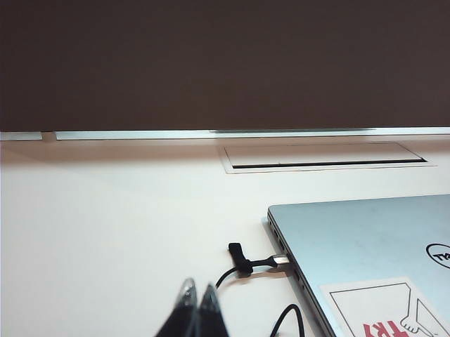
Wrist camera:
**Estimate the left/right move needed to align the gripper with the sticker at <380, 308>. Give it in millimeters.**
The off-center distance of the sticker at <380, 308> from the gripper centerline is 134 millimeters right.

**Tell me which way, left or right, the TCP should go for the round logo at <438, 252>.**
In this image, the round logo at <438, 252> sits on the gripper's right.

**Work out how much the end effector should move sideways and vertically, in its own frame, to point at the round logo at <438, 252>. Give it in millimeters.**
The in-plane displacement from the gripper axis to the round logo at <438, 252> amounts to 228 millimeters right and 163 millimeters down.

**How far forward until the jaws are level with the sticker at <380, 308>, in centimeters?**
Only counting the approach direction, the sticker at <380, 308> is forward of the fingertip plane by 11.6 centimeters.

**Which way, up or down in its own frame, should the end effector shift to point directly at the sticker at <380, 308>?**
For pointing at the sticker at <380, 308>, the required vertical shift in the end effector's frame is down.

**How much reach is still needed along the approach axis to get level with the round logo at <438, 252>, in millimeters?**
Measured along the approach axis, the fingertips are short of the round logo at <438, 252> by 193 millimeters.

